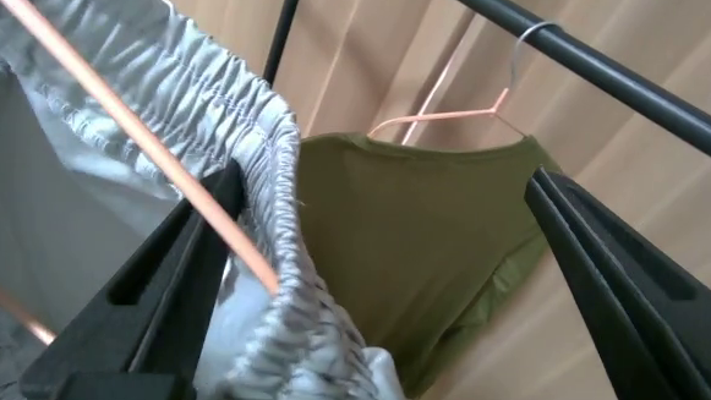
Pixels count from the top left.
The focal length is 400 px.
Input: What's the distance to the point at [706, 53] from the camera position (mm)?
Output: about 407 millimetres
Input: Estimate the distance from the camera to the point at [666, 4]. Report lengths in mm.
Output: about 410 millimetres
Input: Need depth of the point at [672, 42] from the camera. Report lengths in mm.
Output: about 419 millimetres
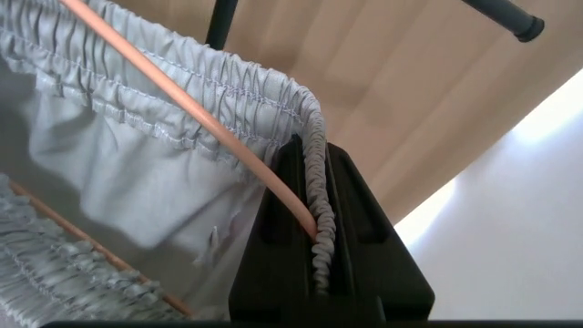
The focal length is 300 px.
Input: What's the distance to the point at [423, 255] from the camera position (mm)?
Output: about 911 millimetres
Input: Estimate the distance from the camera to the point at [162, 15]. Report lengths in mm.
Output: about 518 millimetres
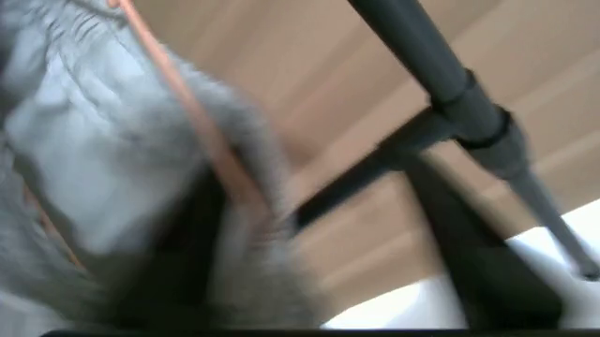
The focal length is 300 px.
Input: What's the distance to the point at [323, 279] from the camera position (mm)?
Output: about 1023 millimetres
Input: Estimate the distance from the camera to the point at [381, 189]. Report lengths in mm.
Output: about 717 millimetres
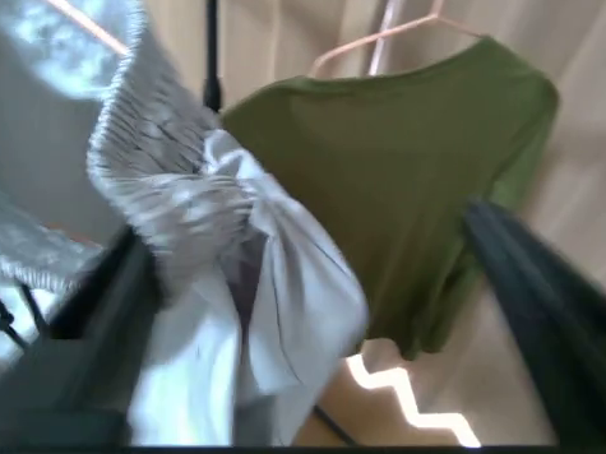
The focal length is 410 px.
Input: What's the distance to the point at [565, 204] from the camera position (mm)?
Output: about 592 millimetres
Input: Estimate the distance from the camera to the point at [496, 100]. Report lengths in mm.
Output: about 438 millimetres
